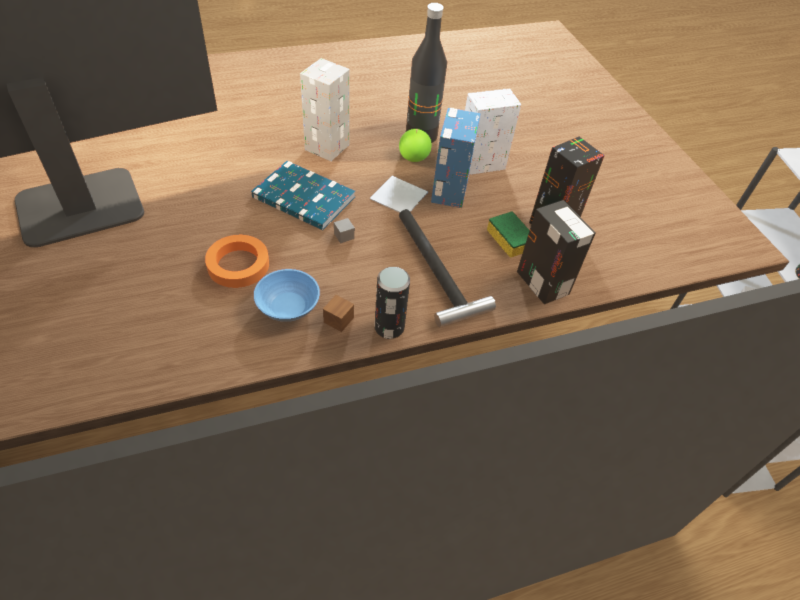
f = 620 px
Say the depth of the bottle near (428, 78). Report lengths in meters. ~1.3 metres
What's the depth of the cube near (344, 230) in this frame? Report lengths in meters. ~1.2 metres
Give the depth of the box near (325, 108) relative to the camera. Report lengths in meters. ~1.3 metres
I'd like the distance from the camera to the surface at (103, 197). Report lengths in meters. ~1.2 metres
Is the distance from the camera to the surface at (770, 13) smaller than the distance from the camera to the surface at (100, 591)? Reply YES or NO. NO
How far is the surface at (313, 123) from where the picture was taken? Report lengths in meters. ~1.3 metres
